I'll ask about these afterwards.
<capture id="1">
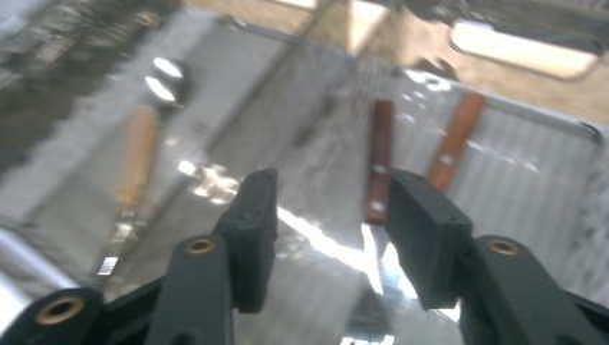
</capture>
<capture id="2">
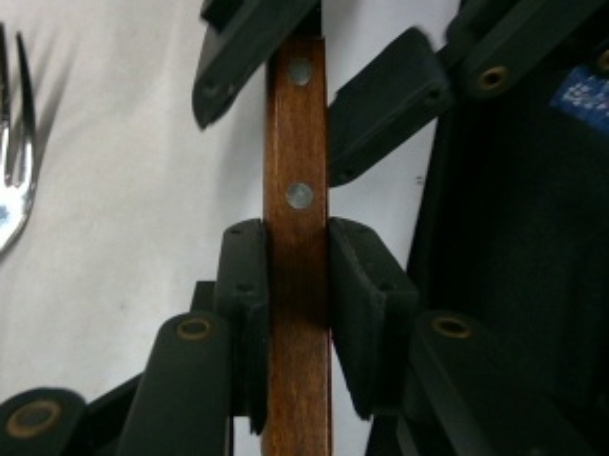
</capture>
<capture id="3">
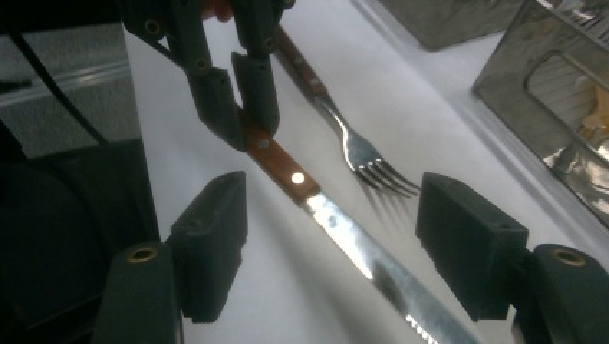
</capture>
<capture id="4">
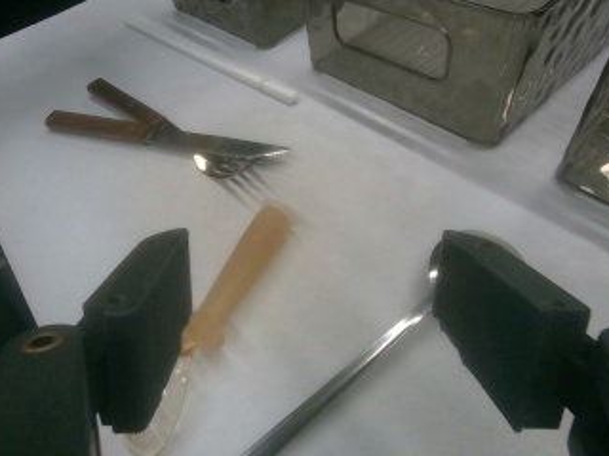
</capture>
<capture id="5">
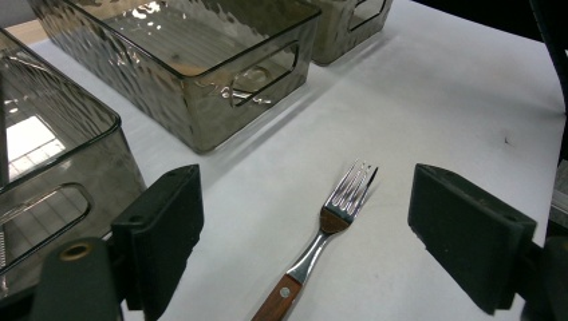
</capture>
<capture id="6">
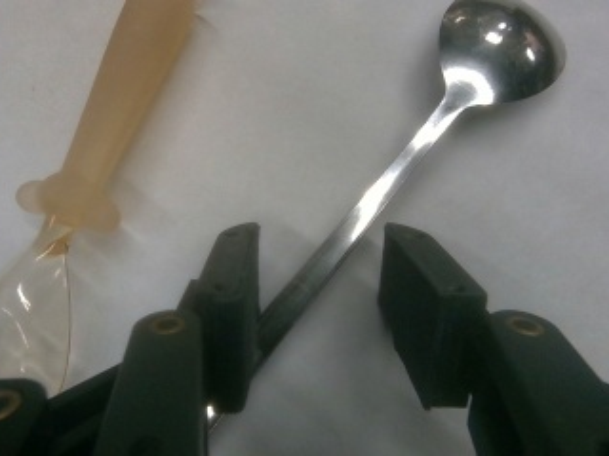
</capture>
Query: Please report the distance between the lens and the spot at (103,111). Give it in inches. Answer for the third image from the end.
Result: It's roughly 12.4 inches from the lens.
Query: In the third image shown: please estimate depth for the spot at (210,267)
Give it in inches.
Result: Its depth is about 2.7 inches.
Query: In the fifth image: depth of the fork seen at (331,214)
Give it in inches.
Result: Somewhere near 8.4 inches.
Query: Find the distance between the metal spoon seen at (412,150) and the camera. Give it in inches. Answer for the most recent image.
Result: Roughly 4.8 inches.
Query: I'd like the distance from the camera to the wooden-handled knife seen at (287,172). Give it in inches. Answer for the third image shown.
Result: 5.8 inches or so.
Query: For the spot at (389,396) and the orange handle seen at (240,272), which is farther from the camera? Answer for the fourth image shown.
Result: The more distant is the orange handle seen at (240,272).
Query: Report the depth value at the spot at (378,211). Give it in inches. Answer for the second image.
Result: The depth is 6.2 inches.
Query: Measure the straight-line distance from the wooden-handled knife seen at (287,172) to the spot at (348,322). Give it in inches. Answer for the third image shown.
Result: Roughly 3.2 inches in a straight line.
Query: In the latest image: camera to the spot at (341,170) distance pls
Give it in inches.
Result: 4.7 inches or so.
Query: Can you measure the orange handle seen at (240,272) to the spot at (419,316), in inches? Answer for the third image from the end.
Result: Around 3.3 inches.
